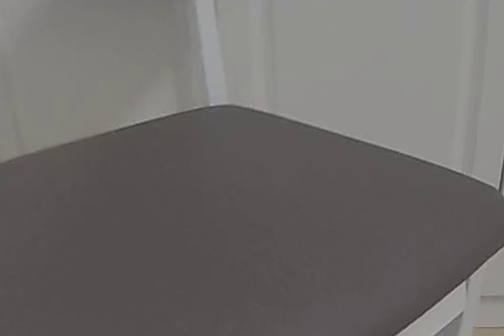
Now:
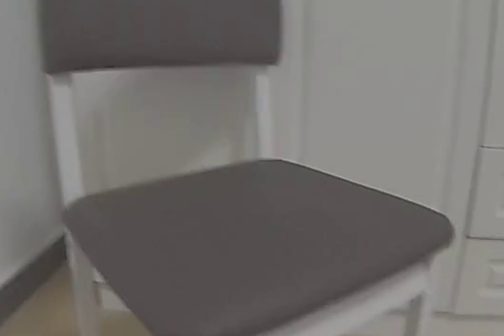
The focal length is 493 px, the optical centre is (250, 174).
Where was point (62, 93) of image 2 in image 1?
out of view
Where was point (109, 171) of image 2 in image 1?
[28, 138]
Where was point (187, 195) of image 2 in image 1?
[76, 173]
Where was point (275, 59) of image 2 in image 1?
out of view
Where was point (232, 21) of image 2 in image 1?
out of view
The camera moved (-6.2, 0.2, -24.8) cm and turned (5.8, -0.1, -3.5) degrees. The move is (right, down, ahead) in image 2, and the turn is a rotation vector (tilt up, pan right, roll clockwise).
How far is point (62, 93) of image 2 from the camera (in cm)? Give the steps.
In image 1: out of view, so can't triangulate
Estimated depth ~ 63.3 cm
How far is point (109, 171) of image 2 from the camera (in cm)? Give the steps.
In image 1: (28, 138)
Lens distortion: too large to triangulate
Estimated depth ~ 100.4 cm
